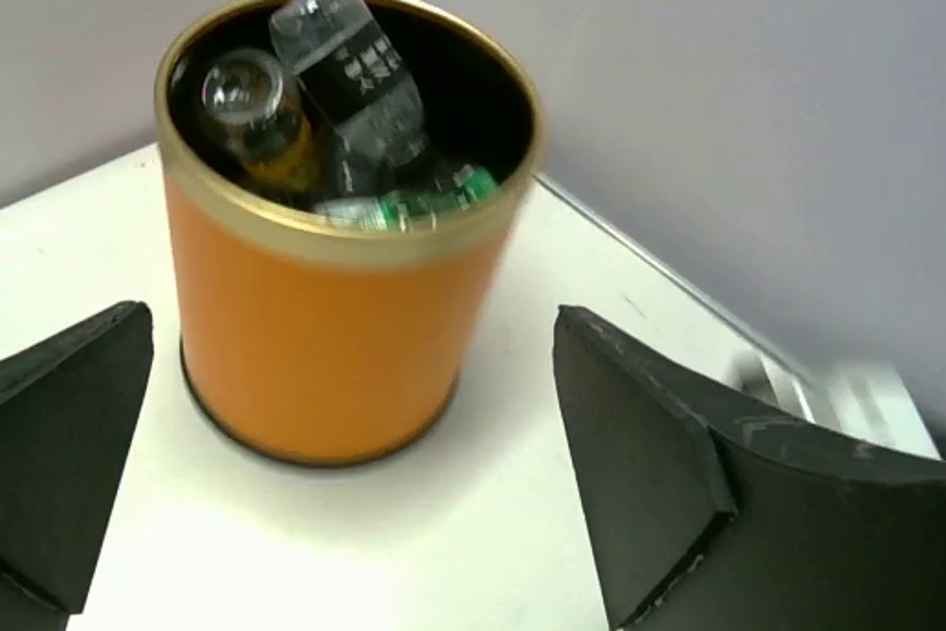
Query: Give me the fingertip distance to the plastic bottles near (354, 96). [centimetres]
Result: 28.7 cm
